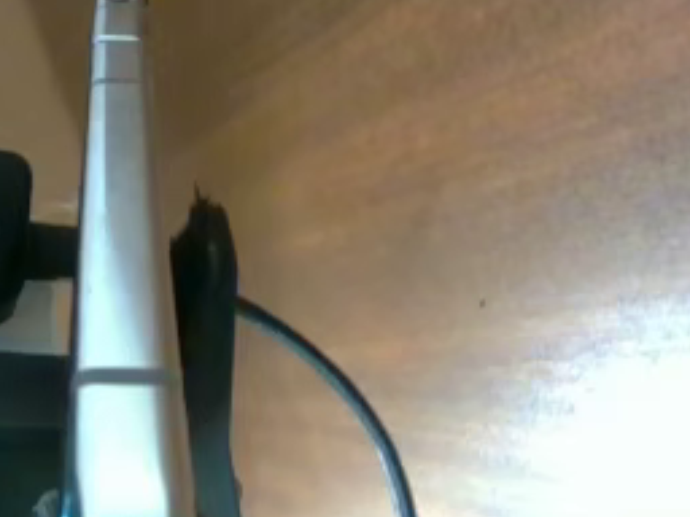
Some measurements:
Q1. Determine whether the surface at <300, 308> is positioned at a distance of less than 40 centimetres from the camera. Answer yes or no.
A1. No

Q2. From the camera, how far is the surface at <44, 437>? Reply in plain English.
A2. The distance from the camera to the surface at <44, 437> is 17.9 centimetres.

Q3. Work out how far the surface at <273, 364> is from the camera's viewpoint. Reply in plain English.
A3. The depth of the surface at <273, 364> is 67.0 centimetres.

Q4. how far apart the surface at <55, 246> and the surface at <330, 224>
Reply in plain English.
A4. A straight line from the surface at <55, 246> to the surface at <330, 224> would be 33.3 centimetres long.

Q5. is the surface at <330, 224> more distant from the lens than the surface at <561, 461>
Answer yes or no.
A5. Yes

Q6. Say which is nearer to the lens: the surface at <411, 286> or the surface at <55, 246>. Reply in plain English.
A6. Of the surface at <55, 246> and the surface at <411, 286>, the one nearer the lens is the surface at <55, 246>.

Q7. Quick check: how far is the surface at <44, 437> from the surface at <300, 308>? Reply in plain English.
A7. The direct distance between the surface at <44, 437> and the surface at <300, 308> works out to 43.0 centimetres.

